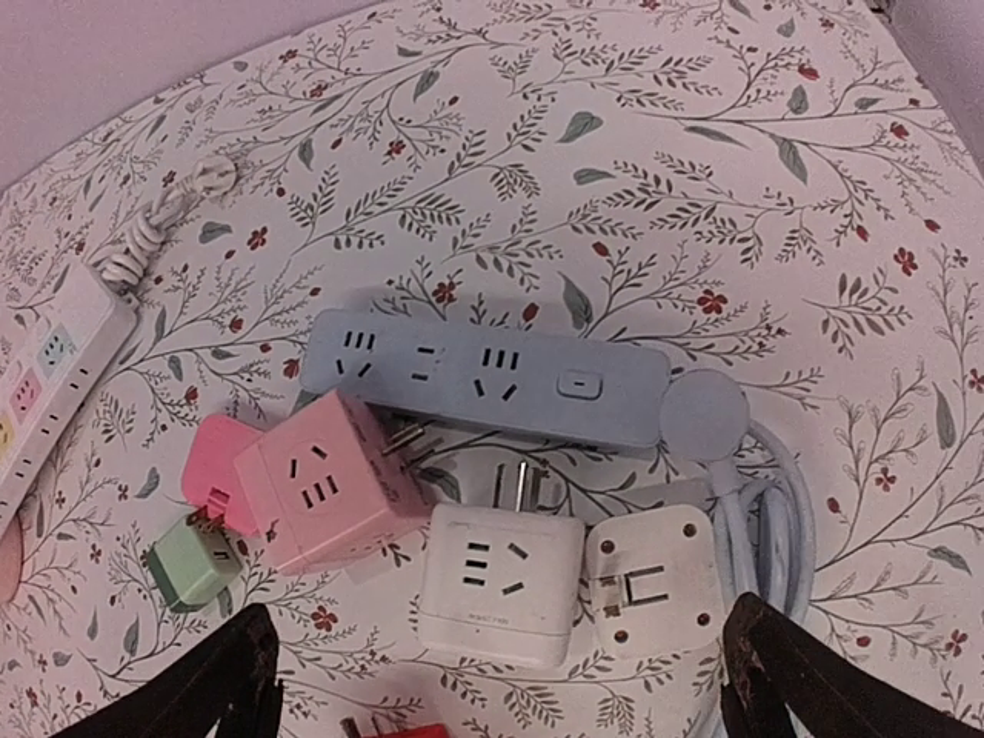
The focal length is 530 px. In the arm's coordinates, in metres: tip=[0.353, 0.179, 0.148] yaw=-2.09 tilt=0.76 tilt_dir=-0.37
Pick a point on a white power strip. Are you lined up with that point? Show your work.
White power strip: pixel (69, 346)
Where the gripper would land if it went straight down: (535, 592)
Gap right in the picture ≈ -0.314 m
Gap up in the picture ≈ 0.129 m
Picture right, in the arm's axes = (cos(yaw), sin(yaw)) = (cos(-2.09), sin(-2.09)) = (-0.496, -0.868)
Picture up, in the arm's axes = (-sin(yaw), cos(yaw)) = (0.868, -0.496)
Move = gap right · picture right + gap up · picture up = -0.314 · (-0.496, -0.868) + 0.129 · (0.868, -0.496) = (0.268, 0.209) m
Target = tip + move = (0.353, 0.179) + (0.268, 0.209) = (0.621, 0.388) m
Distance to move = √(0.268² + 0.209²) = 0.340 m
Lined up (within 0.02 m)? 0.340 ≥ 0.02, so no
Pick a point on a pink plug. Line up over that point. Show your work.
Pink plug: pixel (332, 495)
Where the gripper would land if it went straight down: (535, 592)
Gap right in the picture ≈ -0.077 m
Gap up in the picture ≈ 0.036 m
Picture right, in the arm's axes = (cos(yaw), sin(yaw)) = (cos(-2.09), sin(-2.09)) = (-0.496, -0.868)
Picture up, in the arm's axes = (-sin(yaw), cos(yaw)) = (0.868, -0.496)
Move = gap right · picture right + gap up · picture up = -0.077 · (-0.496, -0.868) + 0.036 · (0.868, -0.496) = (0.069, 0.049) m
Target = tip + move = (0.353, 0.179) + (0.069, 0.049) = (0.422, 0.228) m
Distance to move = √(0.069² + 0.049²) = 0.085 m
Lined up before the move (within 0.02 m)? 0.085 ≥ 0.02, so no
